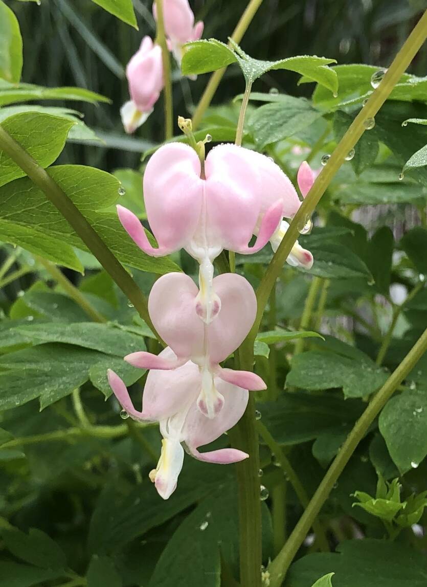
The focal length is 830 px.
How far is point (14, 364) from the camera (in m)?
0.220
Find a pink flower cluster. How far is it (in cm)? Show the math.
Pixel: (208, 307)
Edge pixels: (167, 498), (226, 145)
Span in the image = √((226 - 167)² + (498 - 145)²) = 358 px
True span ≈ 7.3 cm
Depth = focal length × true span / span in the image = 830 × 7.3 / 358 = 16.9 cm
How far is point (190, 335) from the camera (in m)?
0.168
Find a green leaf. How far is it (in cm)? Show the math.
Pixel: (335, 373)
Edge pixels: (291, 368), (386, 379)
Span in the image = √((386 - 291)² + (379 - 368)²) = 96 px
True span ≈ 2.8 cm
Depth = focal length × true span / span in the image = 830 × 2.8 / 96 = 24.2 cm
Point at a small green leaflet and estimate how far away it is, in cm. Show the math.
Pixel: (250, 66)
Edge pixels: (184, 54), (336, 75)
Span in the image = √((336 - 184)² + (75 - 54)²) = 153 px
True span ≈ 3.7 cm
Depth = focal length × true span / span in the image = 830 × 3.7 / 153 = 20.1 cm
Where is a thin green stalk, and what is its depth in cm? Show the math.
Pixel: (293, 482)
Edge pixels: (260, 422), (328, 550)
Span in the image = √((328 - 260)² + (550 - 422)²) = 145 px
True span ≈ 4.1 cm
Depth = focal length × true span / span in the image = 830 × 4.1 / 145 = 23.5 cm
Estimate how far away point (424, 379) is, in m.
0.241
